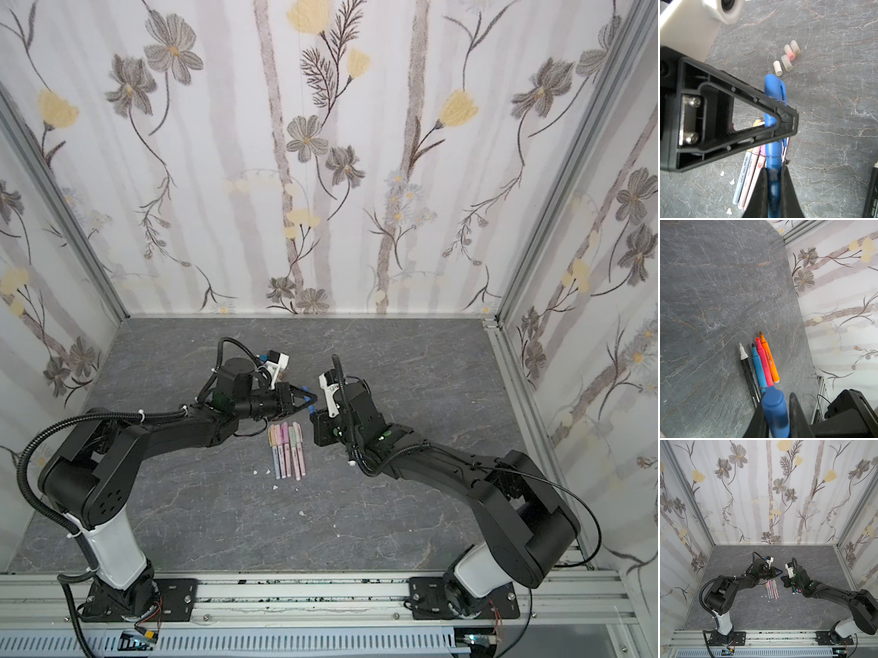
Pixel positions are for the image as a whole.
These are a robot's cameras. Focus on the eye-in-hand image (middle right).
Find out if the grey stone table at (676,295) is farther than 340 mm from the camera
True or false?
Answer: false
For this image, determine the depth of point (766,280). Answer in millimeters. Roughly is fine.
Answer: Roughly 353 mm.
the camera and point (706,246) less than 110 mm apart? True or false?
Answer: false
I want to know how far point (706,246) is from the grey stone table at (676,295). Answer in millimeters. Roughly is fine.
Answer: Straight line: 103 mm.
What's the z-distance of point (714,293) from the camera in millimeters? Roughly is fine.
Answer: It's roughly 207 mm from the lens.
